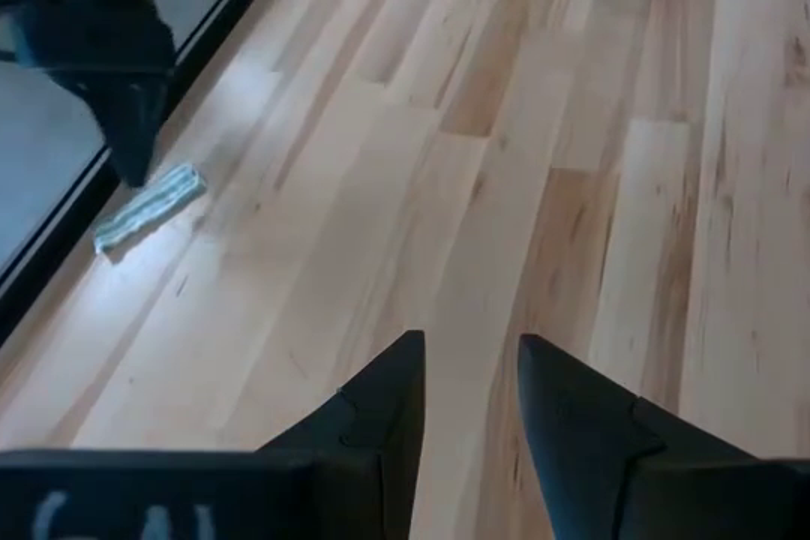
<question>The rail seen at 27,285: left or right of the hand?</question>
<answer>Left</answer>
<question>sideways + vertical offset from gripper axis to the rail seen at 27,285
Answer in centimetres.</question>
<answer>Left: 29.4 centimetres; down: 6.5 centimetres</answer>
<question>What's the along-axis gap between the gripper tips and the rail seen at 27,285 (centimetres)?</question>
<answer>21.3 centimetres</answer>
